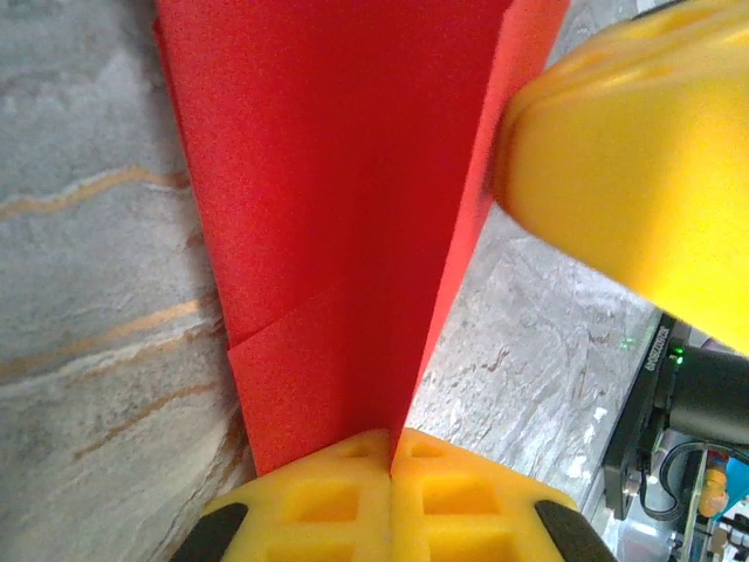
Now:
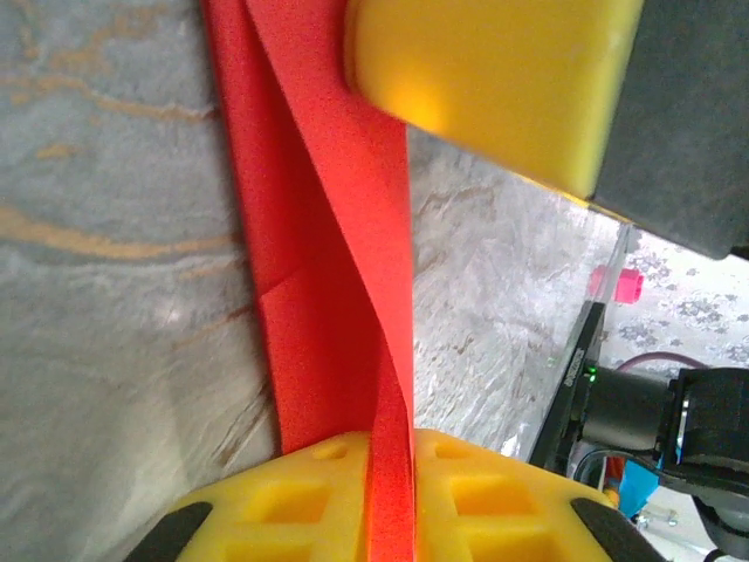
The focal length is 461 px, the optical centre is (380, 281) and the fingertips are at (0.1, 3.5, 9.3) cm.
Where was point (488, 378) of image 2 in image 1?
[536, 387]
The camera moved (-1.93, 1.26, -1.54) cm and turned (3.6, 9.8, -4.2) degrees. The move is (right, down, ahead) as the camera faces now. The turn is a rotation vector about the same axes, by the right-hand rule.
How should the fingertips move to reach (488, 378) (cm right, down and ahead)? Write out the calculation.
Same point in image 1: (536, 387)
Lens distortion: small
With the camera's turn undone = (536, 387) rotated by (-3.6, -9.8, 4.2) degrees = (445, 421)
Disparity in x = 445 - 488 = -43 px
Pixels from centre = 445 - 380 = 65 px
Depth = (focal length · move right - pixels from centre · move ahead) / disparity = (461 · (-1.93) - 65 · (-1.54)) / (-43) = (-889.73 - (-100.1)) / (-43) = -789.63 / (-43) = 18.4 cm
Right of the camera = (x - centre x) · depth / focal length = (488 - 380) · 18.4 / 461 = 4.3 cm
Down from the camera = (y - centre y) · depth / focal length = (378 - 281) · 18.4 / 461 = 3.9 cm
From the fingertips = (right, down, depth) - fingertips = (4.3, 3.9, 18.4) - (0.1, 3.5, 9.3) = (4.2, 0.4, 9.1) cm
Between the fingers? no
